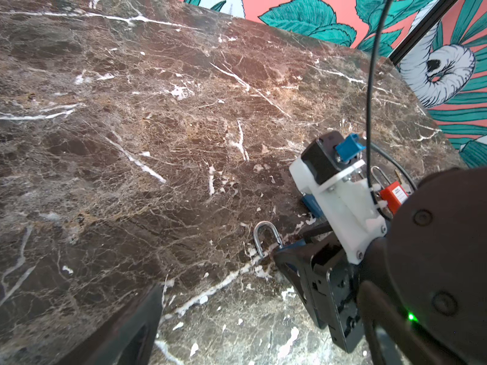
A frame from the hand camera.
**Question:** Teleop here — fingers closer to the red padlock located at [394, 195] or the shackle located at [265, 236]? Reply in plain English.
**Answer:** Go with the shackle.

